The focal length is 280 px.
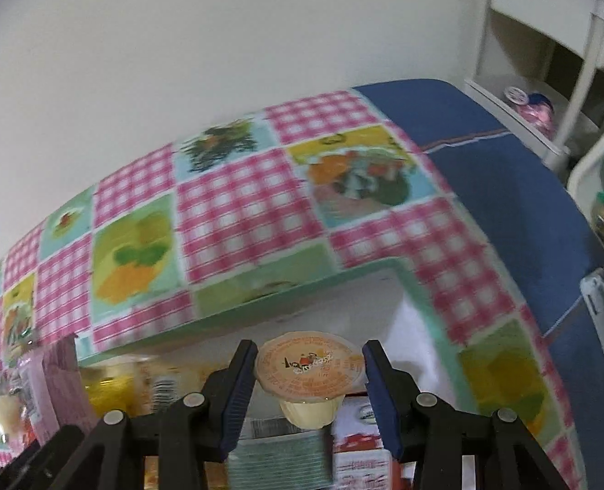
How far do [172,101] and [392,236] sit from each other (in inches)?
11.88

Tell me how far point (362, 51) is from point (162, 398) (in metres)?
0.445

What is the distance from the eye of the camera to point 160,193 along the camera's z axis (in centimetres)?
28.3

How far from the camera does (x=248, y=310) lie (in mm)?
184

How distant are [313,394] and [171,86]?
1.154 ft

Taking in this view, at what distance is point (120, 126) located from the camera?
0.927ft

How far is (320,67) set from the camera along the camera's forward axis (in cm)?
32.6

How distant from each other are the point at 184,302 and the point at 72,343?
104 mm

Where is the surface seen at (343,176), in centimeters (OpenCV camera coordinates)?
(3.9, -6.6, 26.3)

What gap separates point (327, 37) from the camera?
0.295 m

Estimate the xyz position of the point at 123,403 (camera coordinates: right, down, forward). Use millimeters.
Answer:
(-136, 116, 155)

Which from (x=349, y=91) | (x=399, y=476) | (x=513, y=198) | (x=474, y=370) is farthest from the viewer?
(x=349, y=91)

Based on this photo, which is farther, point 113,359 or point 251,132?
point 251,132

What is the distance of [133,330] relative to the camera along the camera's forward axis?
0.210 meters

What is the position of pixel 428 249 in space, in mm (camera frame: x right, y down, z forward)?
(105, 2, 217)

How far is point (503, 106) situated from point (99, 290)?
60.9 cm

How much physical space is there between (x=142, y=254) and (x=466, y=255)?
0.982 feet

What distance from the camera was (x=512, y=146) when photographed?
0.282m

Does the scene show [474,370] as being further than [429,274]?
No

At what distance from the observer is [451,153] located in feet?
0.902

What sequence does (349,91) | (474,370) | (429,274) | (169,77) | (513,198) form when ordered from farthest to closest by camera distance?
(349,91) > (169,77) > (513,198) > (429,274) > (474,370)

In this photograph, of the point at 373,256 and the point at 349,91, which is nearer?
the point at 373,256

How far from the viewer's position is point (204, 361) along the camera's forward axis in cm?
18.1
